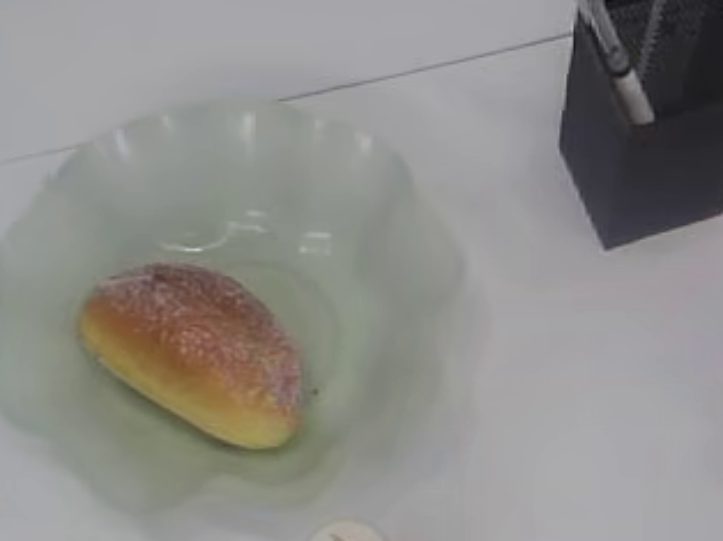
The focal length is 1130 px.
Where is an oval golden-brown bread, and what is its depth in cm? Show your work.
Pixel: (178, 332)
Edge pixels: (105, 281), (298, 410)
Size in pixels = sqrt((298 - 105)^2 + (410 - 281)^2) = 232 px
Real size ≈ 10.7 cm
Depth = focal length * real size / size in pixels = 1130 * 10.7 / 232 = 52.1 cm
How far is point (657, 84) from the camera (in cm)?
57.6
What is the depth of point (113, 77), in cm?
64.2
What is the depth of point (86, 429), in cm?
51.8
